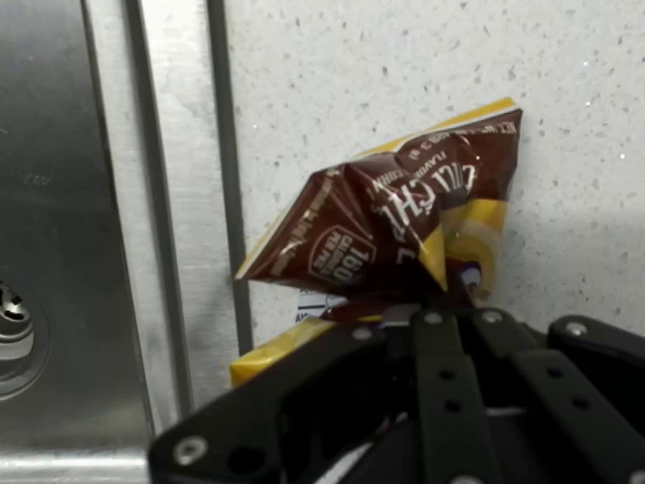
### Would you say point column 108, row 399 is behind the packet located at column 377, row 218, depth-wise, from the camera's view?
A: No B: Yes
B: Yes

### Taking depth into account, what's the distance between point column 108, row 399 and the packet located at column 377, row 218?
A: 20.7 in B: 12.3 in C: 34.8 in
B: 12.3 in

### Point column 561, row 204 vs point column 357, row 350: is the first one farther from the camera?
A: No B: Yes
B: Yes

